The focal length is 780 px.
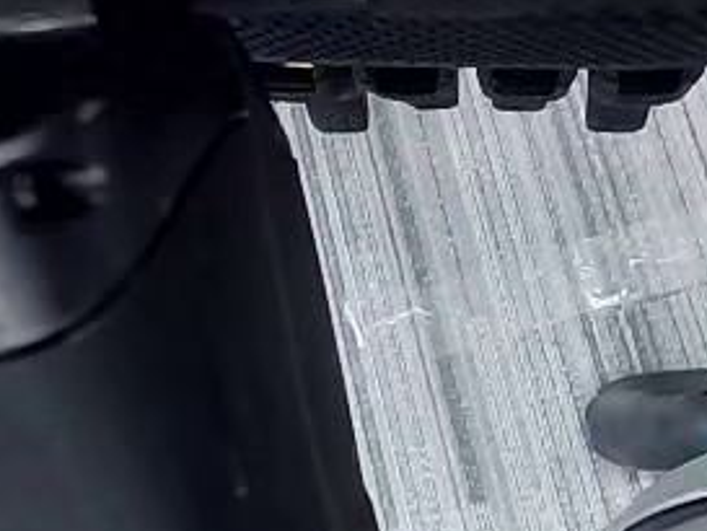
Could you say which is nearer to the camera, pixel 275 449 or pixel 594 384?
pixel 275 449

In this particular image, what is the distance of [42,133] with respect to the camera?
0.145 feet

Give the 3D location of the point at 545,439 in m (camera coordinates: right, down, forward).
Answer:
(0.139, 0.125, 0.558)

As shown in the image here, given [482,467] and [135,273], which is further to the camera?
[482,467]

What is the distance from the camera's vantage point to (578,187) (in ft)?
1.866

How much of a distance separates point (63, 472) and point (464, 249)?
551 mm

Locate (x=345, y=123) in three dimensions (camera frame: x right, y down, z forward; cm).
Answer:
(-0.1, -2.6, 14.0)

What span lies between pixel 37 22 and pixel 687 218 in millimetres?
557

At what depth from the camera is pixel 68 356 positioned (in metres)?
0.046

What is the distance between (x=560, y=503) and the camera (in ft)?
1.803

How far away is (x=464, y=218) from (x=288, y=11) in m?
0.529

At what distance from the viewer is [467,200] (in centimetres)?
59.4

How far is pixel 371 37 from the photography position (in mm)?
80

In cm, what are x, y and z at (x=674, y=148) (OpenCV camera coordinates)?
(23.5, -8.5, 55.2)

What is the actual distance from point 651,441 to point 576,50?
44.9 cm

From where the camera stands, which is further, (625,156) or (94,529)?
(625,156)

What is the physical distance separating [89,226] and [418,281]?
1.833ft

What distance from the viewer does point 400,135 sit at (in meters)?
0.616

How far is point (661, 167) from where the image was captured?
553mm

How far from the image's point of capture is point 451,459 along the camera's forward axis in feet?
1.892

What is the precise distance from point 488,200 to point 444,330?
10.4cm
